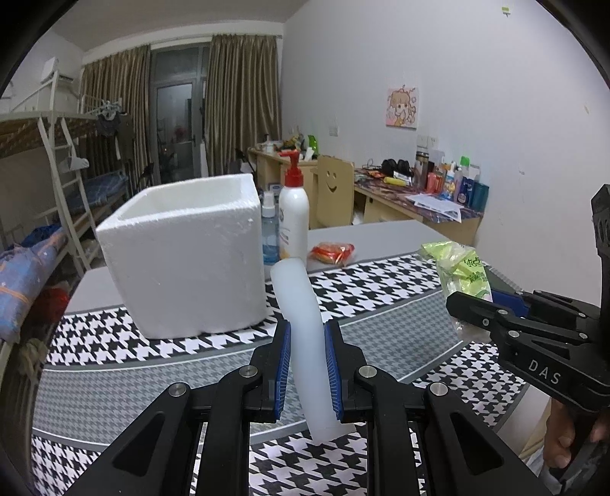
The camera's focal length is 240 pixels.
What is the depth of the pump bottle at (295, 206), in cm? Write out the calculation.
Real size ≈ 4.6 cm
Edges: (278, 206), (309, 206)
Size in pixels = 309 - 278 = 31 px
Depth = focal length · real size / size in pixels = 240 · 4.6 / 31 = 35.6 cm
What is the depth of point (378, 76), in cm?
131.4
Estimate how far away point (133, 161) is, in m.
2.518
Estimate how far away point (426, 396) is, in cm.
6.5
